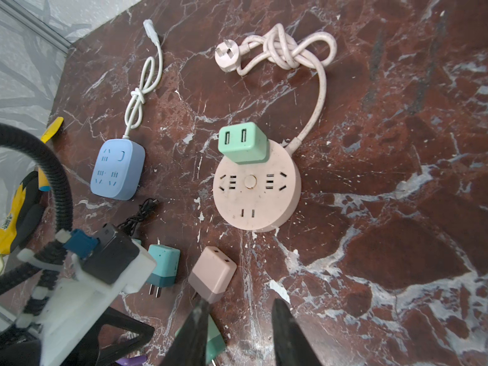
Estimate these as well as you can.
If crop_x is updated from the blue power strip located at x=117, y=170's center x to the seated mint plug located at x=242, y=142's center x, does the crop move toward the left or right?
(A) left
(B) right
(B) right

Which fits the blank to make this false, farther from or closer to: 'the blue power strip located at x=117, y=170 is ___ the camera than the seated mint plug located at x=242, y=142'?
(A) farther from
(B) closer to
(B) closer to

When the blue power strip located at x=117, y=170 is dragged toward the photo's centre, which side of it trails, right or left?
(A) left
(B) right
(A) left

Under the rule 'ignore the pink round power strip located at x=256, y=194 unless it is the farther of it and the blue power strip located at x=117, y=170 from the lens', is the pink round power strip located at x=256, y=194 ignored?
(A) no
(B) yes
(B) yes

